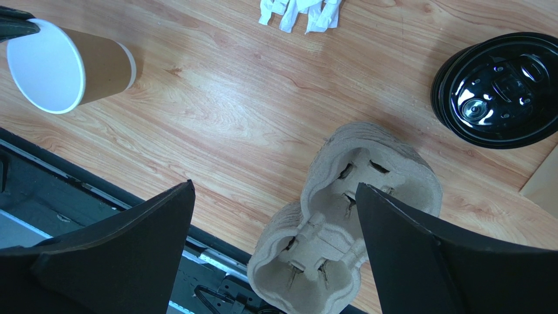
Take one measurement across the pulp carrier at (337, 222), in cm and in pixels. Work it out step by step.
True span ≈ 21.8 cm
Edges: (261, 299), (413, 148)
Span in pixels = √((413 − 261)² + (299 − 148)²) = 214 px
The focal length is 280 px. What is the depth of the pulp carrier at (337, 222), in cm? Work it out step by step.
Depth = focal length × true span ÷ span in pixels = 280 × 21.8 ÷ 214 = 28.5 cm
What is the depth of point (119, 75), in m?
0.323
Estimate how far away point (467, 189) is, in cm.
31.9
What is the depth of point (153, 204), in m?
0.109
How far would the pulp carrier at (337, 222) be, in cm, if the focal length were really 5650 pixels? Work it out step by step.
Depth = focal length × true span ÷ span in pixels = 5650 × 21.8 ÷ 214 = 575.6 cm
